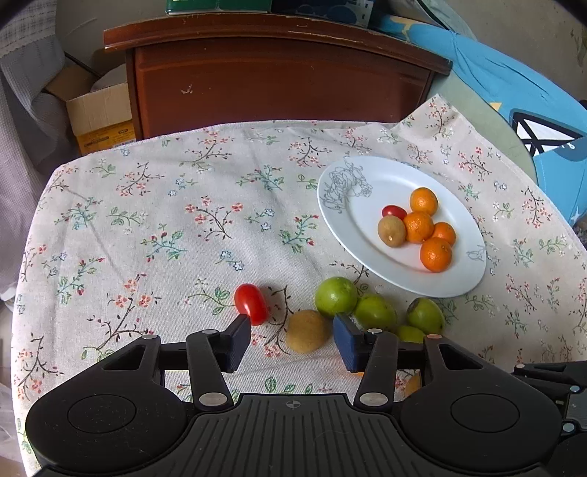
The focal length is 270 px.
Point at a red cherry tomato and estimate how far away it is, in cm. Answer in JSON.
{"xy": [249, 302], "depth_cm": 18.1}
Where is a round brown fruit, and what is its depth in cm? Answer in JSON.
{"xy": [390, 227], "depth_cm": 23.5}
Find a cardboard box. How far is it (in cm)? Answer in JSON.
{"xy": [101, 116], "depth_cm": 33.0}
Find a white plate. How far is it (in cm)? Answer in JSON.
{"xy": [355, 188], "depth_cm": 29.5}
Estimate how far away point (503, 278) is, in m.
0.254
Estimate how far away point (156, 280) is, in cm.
19.4
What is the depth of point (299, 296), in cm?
20.6
